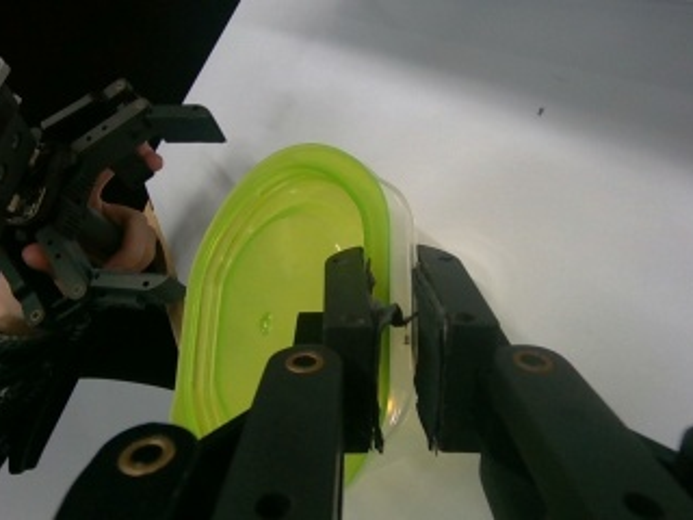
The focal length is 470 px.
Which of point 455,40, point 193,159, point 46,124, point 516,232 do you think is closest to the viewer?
point 516,232

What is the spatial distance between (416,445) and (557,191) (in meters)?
0.10

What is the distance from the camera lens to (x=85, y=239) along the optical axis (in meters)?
0.27

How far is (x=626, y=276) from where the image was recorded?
0.13 meters

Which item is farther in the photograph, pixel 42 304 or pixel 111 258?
pixel 111 258

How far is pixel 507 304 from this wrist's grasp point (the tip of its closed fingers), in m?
0.06

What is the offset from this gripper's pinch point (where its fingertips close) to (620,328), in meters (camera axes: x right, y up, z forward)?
(0.066, -0.012, 0.016)

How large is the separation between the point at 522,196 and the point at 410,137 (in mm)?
68

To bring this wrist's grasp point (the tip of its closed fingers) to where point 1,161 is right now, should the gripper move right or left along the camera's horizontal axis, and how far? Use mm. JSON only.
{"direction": "left", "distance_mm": 179}

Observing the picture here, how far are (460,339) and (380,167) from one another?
0.497 feet

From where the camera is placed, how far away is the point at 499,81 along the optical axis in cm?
18.5

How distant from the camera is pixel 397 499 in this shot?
16.0 cm

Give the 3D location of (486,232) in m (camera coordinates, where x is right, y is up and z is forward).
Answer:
(0.050, 0.010, 0.168)

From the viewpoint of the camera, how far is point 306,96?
29.1 cm

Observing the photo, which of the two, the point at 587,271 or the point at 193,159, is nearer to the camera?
the point at 587,271

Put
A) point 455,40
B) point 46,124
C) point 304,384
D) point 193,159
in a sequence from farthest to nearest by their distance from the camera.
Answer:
point 193,159, point 46,124, point 455,40, point 304,384

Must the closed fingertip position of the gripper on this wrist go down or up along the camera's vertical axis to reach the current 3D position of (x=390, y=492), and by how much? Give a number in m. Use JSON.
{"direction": "down", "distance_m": 0.074}

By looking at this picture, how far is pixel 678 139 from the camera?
5.20 inches

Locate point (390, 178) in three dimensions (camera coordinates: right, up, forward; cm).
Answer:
(2.0, 3.7, 21.2)

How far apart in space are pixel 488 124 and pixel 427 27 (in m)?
0.08

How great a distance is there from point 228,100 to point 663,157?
0.32 m

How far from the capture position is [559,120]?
0.16 metres

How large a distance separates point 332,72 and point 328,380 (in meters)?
0.24

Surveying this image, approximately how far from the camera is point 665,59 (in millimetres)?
141

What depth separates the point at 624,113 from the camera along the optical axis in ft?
0.48

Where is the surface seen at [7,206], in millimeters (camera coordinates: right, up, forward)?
(-173, 27, 239)

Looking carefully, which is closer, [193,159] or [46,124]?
[46,124]
